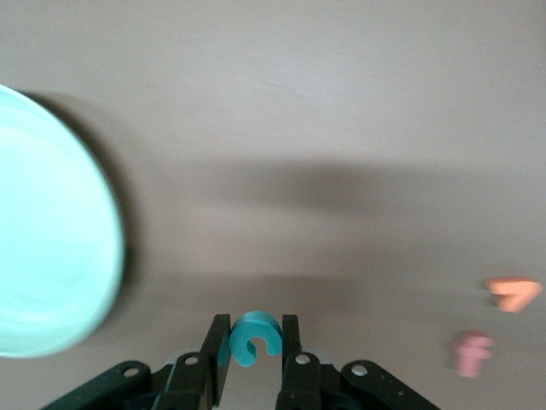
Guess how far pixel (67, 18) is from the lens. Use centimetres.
About 21.3 cm
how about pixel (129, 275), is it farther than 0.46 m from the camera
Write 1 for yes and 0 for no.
0
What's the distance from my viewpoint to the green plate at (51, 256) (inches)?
About 9.7 in
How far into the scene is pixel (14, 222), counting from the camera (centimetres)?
About 24.4 cm
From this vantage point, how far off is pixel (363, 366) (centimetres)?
About 10.9 cm
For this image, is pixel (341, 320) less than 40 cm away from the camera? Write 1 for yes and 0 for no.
1
